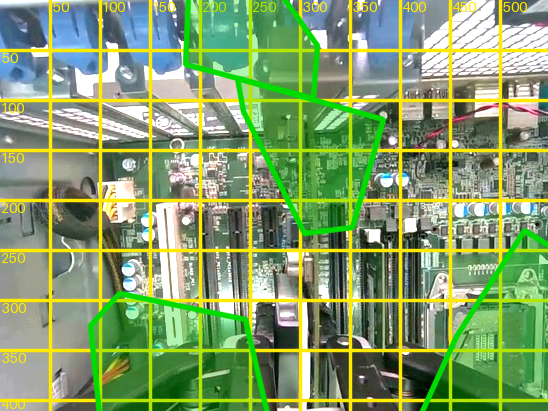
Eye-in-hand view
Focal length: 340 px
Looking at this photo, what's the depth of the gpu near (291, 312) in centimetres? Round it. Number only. 12
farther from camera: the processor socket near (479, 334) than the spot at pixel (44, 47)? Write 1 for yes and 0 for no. 1
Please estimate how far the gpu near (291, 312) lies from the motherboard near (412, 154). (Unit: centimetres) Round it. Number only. 12
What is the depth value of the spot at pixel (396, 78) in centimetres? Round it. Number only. 10
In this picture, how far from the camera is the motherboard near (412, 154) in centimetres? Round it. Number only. 19
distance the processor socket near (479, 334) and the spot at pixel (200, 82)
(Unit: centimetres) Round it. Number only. 23
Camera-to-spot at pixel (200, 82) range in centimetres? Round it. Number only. 10
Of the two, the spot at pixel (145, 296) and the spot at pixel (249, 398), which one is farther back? spot at pixel (145, 296)
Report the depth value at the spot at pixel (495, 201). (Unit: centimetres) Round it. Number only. 21
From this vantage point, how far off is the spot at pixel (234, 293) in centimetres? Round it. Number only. 21
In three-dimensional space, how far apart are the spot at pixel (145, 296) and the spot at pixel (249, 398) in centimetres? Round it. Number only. 16
